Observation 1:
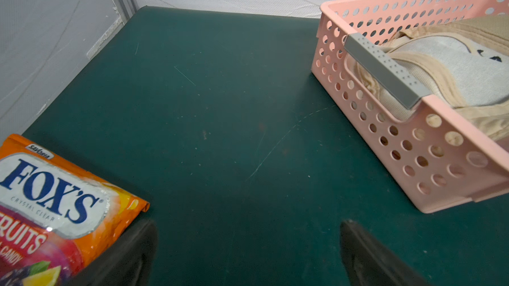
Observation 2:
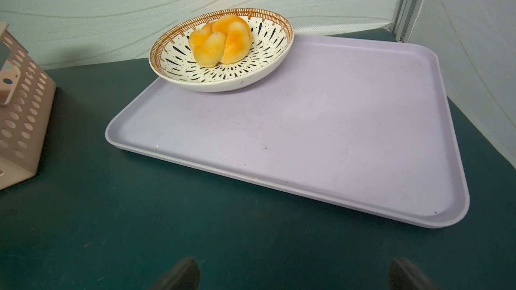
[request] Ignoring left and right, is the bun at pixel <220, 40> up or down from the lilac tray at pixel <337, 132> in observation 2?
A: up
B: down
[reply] A
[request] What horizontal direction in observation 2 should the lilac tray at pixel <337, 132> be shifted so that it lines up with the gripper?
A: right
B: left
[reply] B
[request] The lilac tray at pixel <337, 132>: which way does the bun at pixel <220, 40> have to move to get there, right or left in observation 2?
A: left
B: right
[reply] B
